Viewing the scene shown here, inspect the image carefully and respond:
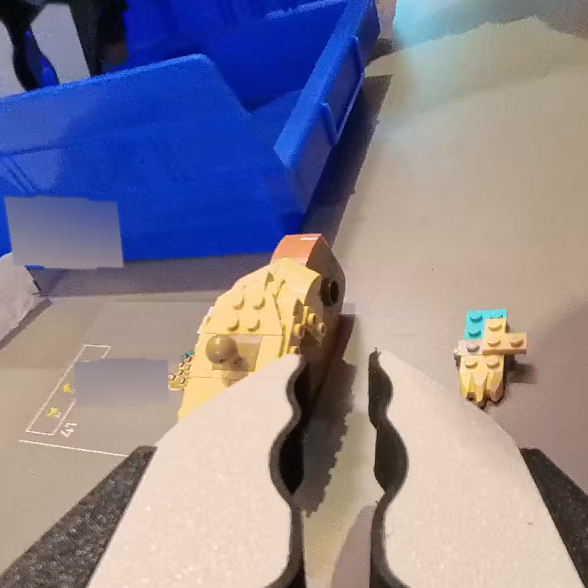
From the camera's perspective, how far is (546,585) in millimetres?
60

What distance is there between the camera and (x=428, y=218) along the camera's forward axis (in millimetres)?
281

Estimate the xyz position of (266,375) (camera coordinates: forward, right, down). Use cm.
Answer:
(11.4, -0.5, 1.9)

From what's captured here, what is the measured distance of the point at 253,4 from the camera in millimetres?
416

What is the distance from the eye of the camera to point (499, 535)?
68 mm

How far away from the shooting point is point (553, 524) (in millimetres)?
70

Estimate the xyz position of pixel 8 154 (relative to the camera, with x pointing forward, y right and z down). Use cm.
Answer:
(29.7, -13.8, -6.2)

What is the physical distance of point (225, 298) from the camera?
195 mm

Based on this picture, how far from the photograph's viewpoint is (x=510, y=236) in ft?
0.822

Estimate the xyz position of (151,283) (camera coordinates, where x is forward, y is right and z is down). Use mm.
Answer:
(320, -79, 1)

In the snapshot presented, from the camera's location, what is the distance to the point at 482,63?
0.386m

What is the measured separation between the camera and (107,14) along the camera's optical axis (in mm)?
377
